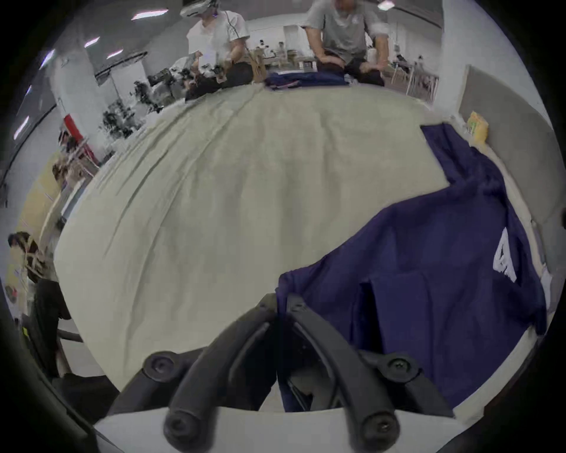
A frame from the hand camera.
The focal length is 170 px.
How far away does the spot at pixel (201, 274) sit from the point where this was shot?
16cm
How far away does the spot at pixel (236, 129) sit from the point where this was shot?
32cm
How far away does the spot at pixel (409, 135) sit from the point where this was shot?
28cm
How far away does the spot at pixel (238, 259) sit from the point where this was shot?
17cm
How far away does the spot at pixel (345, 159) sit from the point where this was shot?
23cm
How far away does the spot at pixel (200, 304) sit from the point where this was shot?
14cm
